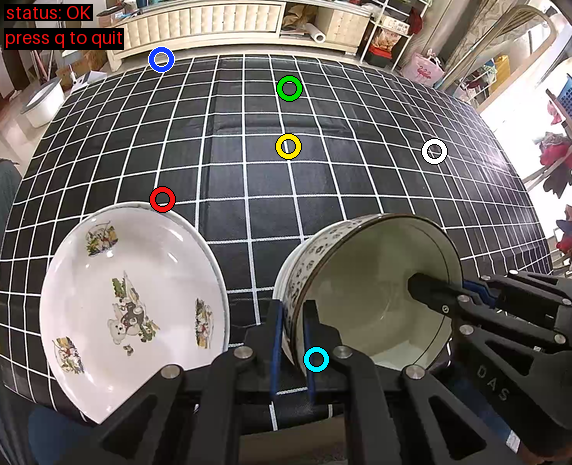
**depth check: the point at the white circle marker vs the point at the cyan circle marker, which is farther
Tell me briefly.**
The point at the white circle marker is farther.

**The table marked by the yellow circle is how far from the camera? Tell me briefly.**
It's 26.9cm away.

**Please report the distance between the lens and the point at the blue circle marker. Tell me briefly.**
Somewhere near 101.1cm.

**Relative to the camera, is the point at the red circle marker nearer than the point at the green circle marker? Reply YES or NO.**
YES

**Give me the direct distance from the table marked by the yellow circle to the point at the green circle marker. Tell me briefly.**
It's about 14.0cm.

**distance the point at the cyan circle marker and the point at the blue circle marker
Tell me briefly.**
They're about 165.1cm apart.

